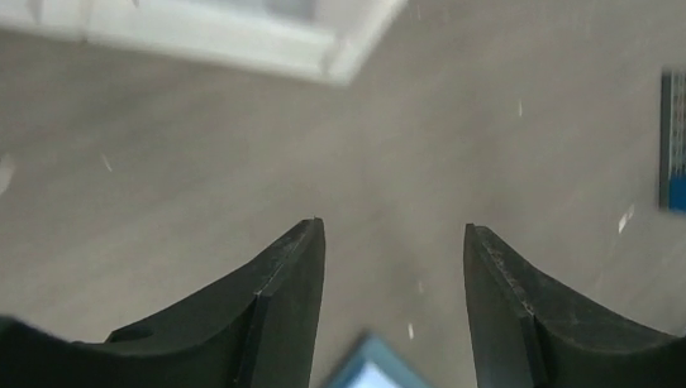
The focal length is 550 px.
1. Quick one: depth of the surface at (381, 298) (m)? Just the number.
0.346
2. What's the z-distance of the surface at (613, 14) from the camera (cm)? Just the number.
41.5
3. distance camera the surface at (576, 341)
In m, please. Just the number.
0.065
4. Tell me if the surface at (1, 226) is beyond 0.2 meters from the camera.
yes
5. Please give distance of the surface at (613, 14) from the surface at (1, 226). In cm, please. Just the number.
43.0
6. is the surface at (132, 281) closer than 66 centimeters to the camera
yes
